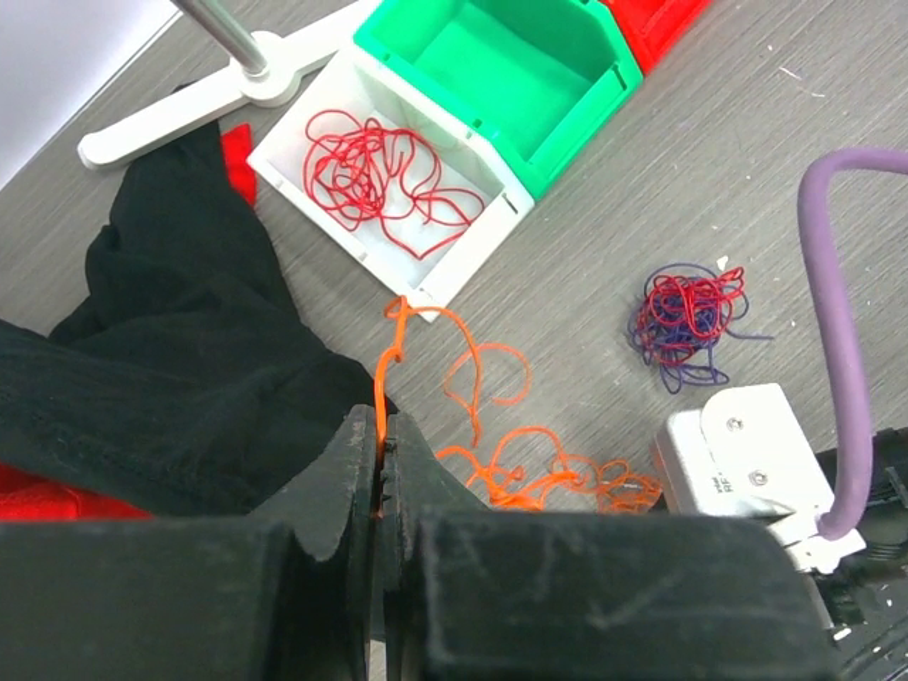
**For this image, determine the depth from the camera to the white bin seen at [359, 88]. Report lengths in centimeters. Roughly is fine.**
48 centimeters from the camera.

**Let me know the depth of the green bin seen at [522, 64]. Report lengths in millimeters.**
506 millimeters, roughly.

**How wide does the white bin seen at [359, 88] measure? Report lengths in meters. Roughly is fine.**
I'd put it at 0.12 meters.

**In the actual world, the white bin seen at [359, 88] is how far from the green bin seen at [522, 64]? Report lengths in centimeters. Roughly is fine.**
Approximately 14 centimeters.

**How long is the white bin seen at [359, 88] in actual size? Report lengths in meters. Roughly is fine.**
About 0.19 meters, I think.

